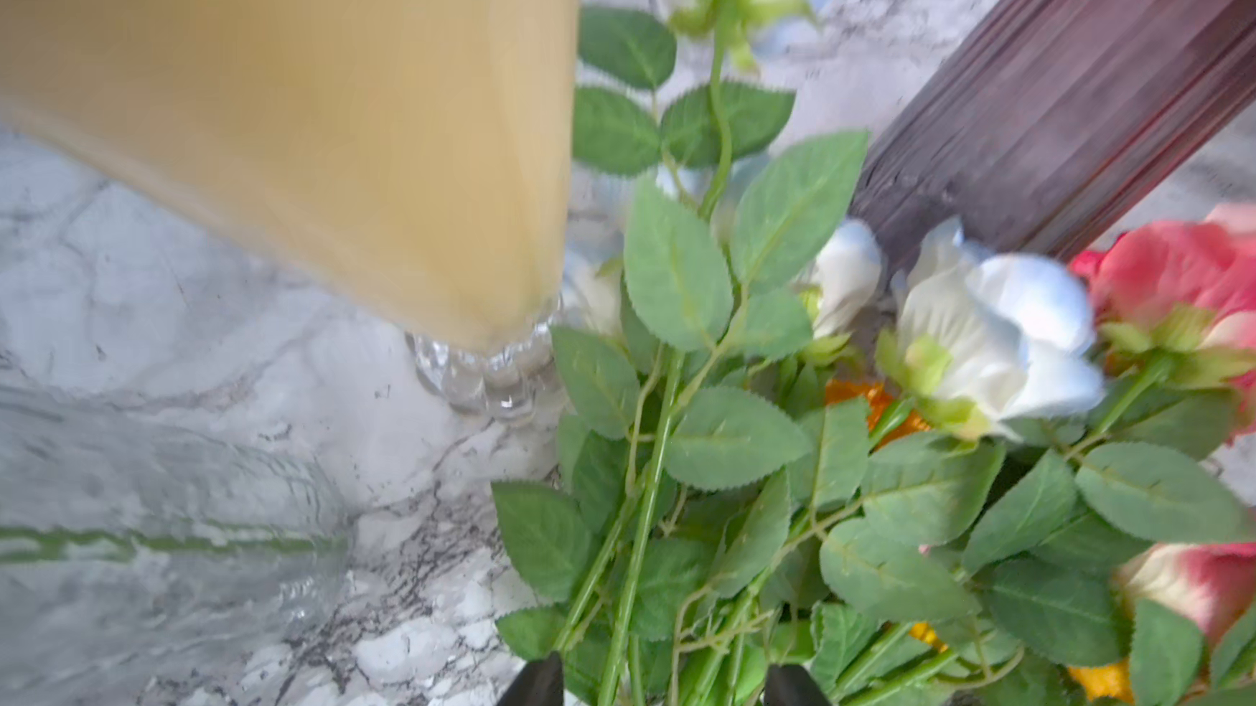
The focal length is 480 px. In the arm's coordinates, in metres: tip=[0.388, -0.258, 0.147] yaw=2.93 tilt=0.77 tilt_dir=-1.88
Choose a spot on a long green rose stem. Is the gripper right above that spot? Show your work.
Long green rose stem: pixel (677, 356)
Spot straight below the gripper: (640, 634)
Error right in the image ≈ 0.010 m
Error up in the image ≈ 0.086 m
Image right, in the arm's axes = (cos(yaw), sin(yaw)) = (cos(2.93), sin(2.93)) = (-0.978, 0.210)
Image up, in the arm's axes = (-sin(yaw), cos(yaw)) = (-0.210, -0.978)
Move = error right * image right + error up * image up = 0.010 * (-0.978, 0.210) + 0.086 * (-0.210, -0.978) = (-0.028, -0.082) m
New position = tip + move = (0.388, -0.258) + (-0.028, -0.082) = (0.360, -0.340) m
Distance to move = sqrt((-0.028)^2 + (-0.082)^2) = 0.087 m
Lined up (within 0.02 m)? 0.087 >= 0.02, so no
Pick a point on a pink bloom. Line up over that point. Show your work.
Pink bloom: pixel (1198, 577)
Spot straight below the gripper: (640, 634)
Error right in the image ≈ 0.193 m
Error up in the image ≈ 0.018 m
Image right, in the arm's axes = (cos(yaw), sin(yaw)) = (cos(2.93), sin(2.93)) = (-0.978, 0.210)
Image up, in the arm's axes = (-sin(yaw), cos(yaw)) = (-0.210, -0.978)
Move = error right * image right + error up * image up = 0.193 * (-0.978, 0.210) + 0.018 * (-0.210, -0.978) = (-0.193, 0.023) m
New position = tip + move = (0.388, -0.258) + (-0.193, 0.023) = (0.195, -0.235) m
Distance to move = sqrt((-0.193)^2 + 0.023^2) = 0.194 m
Lined up to begin with (within 0.02 m)? 0.194 >= 0.02, so no
